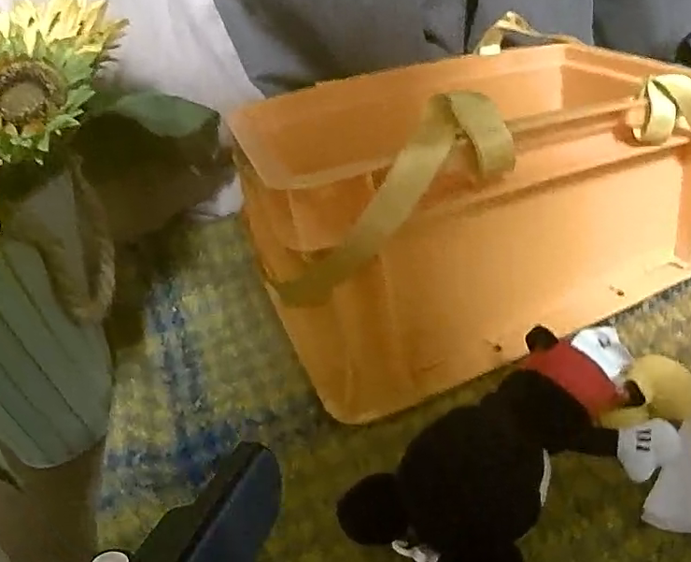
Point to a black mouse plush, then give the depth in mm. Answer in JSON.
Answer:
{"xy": [497, 469], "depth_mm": 203}

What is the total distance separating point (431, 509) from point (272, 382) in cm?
16.6

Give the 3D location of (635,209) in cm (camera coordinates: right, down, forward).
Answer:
(17.0, -4.3, 30.7)

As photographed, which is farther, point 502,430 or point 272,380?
point 272,380

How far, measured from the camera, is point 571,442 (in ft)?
0.683

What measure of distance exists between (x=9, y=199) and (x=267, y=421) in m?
0.184

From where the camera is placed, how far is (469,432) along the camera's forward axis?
21.4cm

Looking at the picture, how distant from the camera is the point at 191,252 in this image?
0.460 metres

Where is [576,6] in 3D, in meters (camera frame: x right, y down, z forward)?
(0.198, -0.254, 0.450)

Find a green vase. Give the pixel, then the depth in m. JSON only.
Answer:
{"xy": [30, 338], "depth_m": 0.285}

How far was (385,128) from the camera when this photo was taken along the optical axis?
0.409 metres

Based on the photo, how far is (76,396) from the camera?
1.047ft

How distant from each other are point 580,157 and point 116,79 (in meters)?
0.334

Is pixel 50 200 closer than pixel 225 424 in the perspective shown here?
Yes

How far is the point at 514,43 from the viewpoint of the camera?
42.9 cm

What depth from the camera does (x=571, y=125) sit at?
10.18 inches

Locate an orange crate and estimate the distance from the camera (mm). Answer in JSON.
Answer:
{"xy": [497, 236], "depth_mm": 279}

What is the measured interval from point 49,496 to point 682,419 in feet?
1.171

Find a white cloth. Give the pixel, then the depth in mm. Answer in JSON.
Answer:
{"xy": [680, 487], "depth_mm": 210}

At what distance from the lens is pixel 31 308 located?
28.0 centimetres

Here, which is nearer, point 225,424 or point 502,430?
point 502,430
